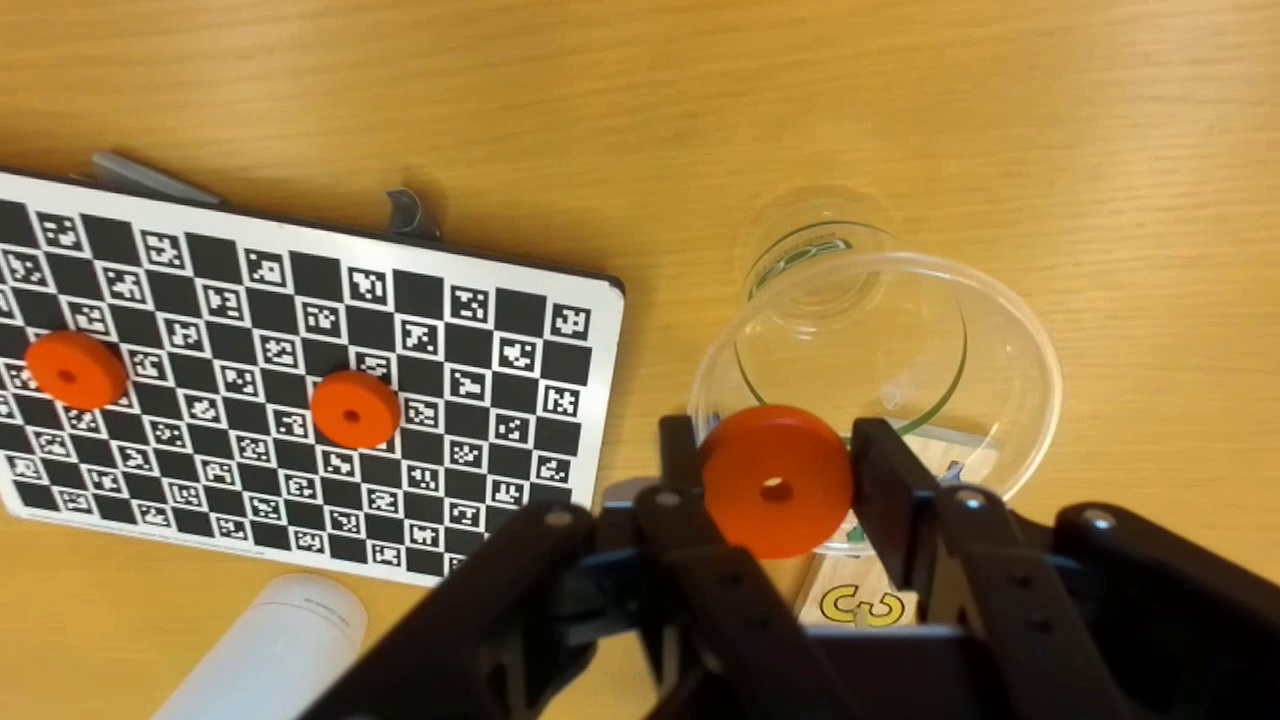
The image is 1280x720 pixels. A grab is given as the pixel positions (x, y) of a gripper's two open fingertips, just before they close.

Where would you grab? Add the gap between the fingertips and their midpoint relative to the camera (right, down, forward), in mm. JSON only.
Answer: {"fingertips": [[20, 316], [141, 411]], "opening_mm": 59, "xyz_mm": [-244, 0, 319]}

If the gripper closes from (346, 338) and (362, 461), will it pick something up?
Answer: Yes

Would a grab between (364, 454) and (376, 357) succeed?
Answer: Yes

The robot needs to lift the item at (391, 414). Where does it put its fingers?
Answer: [[295, 368], [418, 437]]

